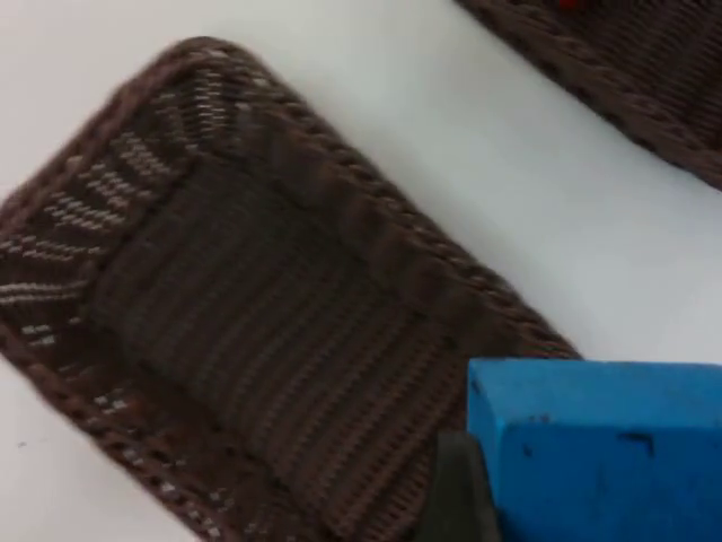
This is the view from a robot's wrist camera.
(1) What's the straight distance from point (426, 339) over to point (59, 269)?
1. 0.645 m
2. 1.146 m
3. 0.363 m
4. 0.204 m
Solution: 4.
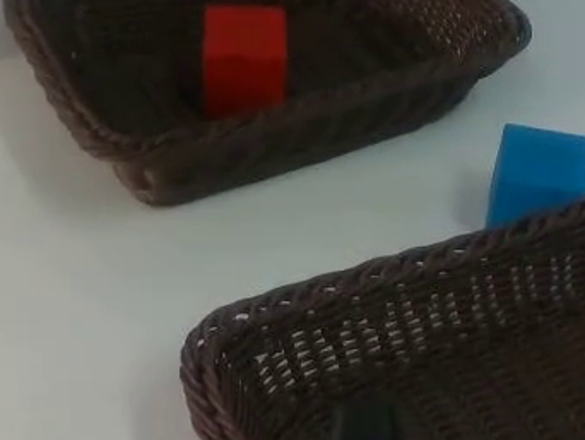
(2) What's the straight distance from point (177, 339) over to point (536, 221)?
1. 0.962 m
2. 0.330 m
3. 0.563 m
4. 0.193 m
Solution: 4.
